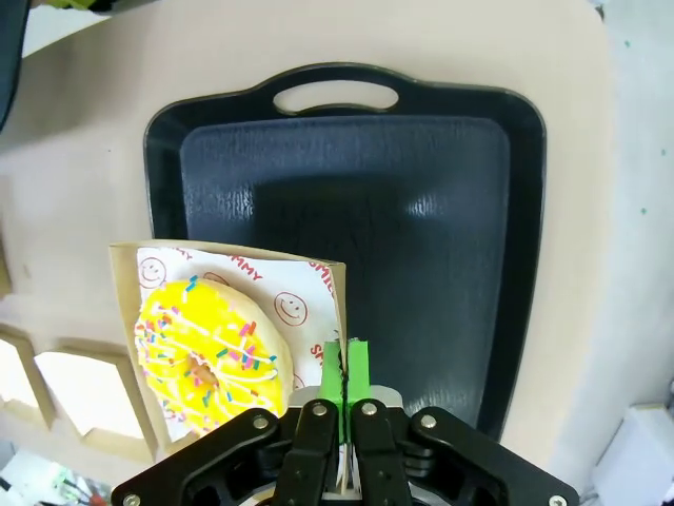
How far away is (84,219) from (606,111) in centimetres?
46.8

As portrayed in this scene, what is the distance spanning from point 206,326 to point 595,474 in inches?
82.98

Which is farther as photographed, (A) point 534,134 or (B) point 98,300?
(B) point 98,300

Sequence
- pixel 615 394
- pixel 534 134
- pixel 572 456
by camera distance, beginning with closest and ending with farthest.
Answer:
pixel 534 134 → pixel 615 394 → pixel 572 456

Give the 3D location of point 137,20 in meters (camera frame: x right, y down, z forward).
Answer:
(-0.172, -0.206, 0.248)

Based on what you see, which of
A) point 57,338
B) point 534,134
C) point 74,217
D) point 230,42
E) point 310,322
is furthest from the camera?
point 57,338

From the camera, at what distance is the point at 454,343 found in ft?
0.990

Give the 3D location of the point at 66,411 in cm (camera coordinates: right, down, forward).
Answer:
(-33.5, 18.6, 36.1)

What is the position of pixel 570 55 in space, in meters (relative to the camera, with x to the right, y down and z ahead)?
(0.179, -0.159, 0.225)

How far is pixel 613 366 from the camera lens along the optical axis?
3.922 feet

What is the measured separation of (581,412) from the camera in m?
1.285

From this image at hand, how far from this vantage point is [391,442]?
0.088m

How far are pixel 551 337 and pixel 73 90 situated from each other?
19.39 inches

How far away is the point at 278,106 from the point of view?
25.4 cm

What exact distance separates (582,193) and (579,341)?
0.440 ft

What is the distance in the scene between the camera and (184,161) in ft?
0.913

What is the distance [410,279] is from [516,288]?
0.273 feet

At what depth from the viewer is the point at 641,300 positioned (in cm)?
109.3

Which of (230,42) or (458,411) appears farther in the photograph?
(458,411)

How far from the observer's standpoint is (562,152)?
0.249 meters

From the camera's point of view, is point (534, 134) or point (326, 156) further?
point (326, 156)

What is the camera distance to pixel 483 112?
0.240 meters

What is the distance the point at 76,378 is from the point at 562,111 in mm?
541
